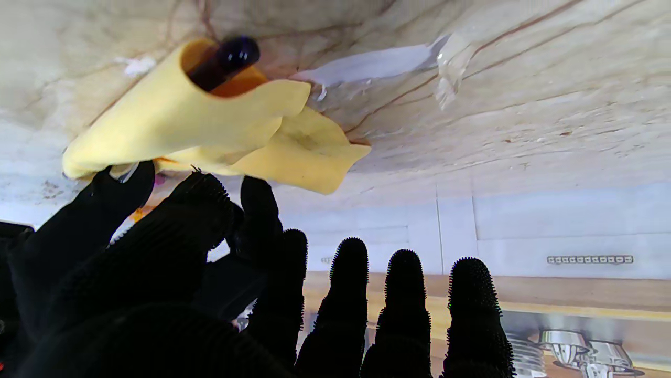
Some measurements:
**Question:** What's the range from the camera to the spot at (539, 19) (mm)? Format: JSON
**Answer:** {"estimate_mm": 63}

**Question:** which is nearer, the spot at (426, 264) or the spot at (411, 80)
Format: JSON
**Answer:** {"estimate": "spot at (411, 80)"}

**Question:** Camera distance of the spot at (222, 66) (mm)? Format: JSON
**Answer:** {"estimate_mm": 71}

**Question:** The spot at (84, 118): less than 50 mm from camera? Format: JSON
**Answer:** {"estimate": false}

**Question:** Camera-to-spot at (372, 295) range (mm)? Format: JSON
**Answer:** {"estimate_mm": 488}

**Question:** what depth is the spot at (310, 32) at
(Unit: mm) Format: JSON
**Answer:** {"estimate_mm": 65}

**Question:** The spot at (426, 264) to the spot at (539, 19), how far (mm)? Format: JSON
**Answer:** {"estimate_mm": 419}

